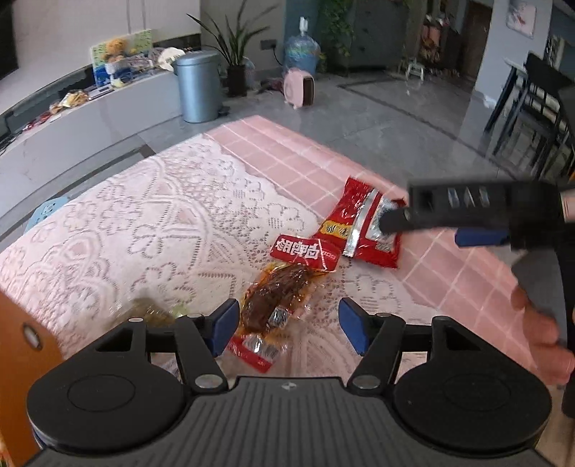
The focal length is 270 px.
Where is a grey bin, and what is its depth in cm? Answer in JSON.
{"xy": [199, 86], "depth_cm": 119.5}
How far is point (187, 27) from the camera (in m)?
1.245
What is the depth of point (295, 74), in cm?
138.0
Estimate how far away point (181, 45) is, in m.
1.313
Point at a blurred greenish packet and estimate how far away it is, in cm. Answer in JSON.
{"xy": [155, 312], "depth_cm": 17.8}
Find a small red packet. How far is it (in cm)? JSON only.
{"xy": [306, 252], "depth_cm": 25.4}
